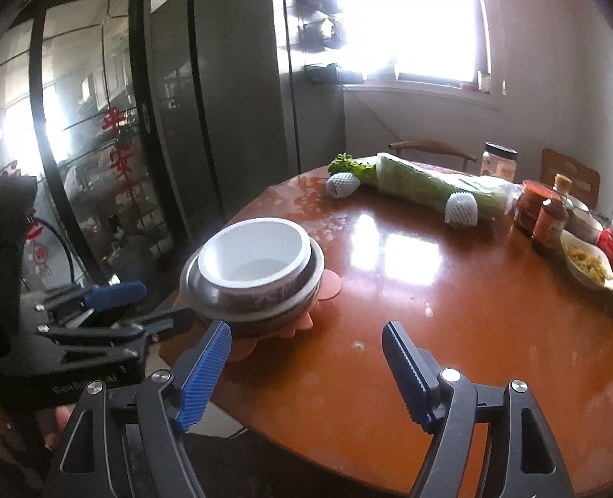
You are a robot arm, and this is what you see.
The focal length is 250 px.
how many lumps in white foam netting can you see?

there are two of them.

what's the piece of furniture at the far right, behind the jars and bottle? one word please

chair

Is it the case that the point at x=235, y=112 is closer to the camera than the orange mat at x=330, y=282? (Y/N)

N.

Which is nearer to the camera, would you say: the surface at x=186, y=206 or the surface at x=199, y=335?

The surface at x=199, y=335.

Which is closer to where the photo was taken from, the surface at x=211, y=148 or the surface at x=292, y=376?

The surface at x=292, y=376.

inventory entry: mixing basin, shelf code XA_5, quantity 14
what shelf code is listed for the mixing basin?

shelf code XA_5

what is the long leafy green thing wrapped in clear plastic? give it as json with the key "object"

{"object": "vegetable"}

